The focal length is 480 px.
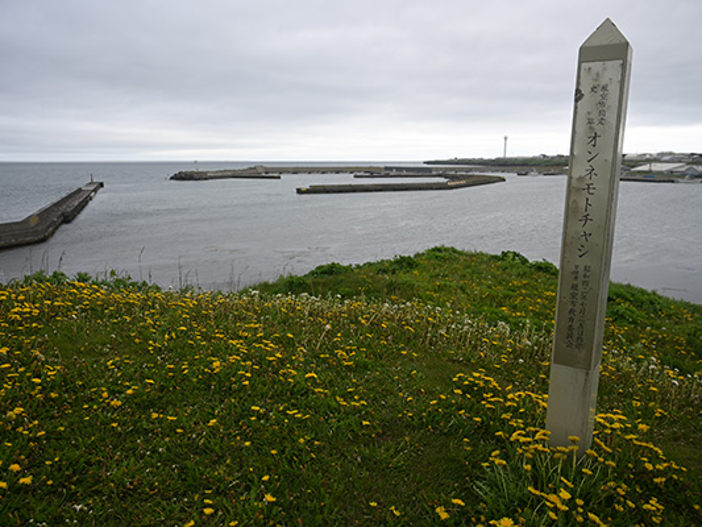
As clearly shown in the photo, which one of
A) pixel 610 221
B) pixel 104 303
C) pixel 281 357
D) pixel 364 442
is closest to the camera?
pixel 610 221

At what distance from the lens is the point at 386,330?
7.11 meters

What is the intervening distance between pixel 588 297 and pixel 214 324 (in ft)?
16.0

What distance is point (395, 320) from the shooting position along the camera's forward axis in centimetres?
735

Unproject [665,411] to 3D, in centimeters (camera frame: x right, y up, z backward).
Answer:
(347, -164, -529)

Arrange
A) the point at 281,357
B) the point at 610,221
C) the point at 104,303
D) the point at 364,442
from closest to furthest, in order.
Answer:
the point at 610,221 < the point at 364,442 < the point at 281,357 < the point at 104,303

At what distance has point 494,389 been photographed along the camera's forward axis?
5.26 metres

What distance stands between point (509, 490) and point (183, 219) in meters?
35.6

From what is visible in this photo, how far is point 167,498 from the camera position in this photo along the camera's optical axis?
3501 mm

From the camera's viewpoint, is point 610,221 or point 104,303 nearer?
point 610,221

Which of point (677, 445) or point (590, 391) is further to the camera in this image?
point (677, 445)

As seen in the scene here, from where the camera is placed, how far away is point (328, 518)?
3.39 metres

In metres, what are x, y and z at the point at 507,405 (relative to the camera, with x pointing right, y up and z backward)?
(1.48, -1.34, -4.53)

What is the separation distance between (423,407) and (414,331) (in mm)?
2316

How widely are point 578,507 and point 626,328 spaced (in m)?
7.70

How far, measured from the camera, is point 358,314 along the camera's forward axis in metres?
7.68

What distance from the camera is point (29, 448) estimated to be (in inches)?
146

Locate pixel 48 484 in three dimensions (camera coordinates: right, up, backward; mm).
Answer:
(-2169, -1580, -3422)

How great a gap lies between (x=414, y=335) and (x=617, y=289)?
817 centimetres

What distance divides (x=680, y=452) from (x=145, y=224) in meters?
33.4

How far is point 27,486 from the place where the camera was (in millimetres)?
3418

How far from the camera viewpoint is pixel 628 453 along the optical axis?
4.01 metres

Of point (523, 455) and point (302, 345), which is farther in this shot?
point (302, 345)
